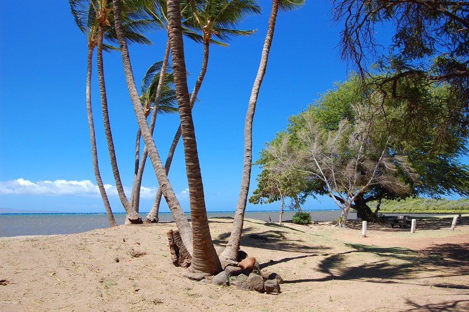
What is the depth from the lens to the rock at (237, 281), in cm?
635.2
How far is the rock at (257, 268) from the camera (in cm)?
719.9
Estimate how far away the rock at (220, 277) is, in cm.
623.0
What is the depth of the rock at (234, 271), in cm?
662.1
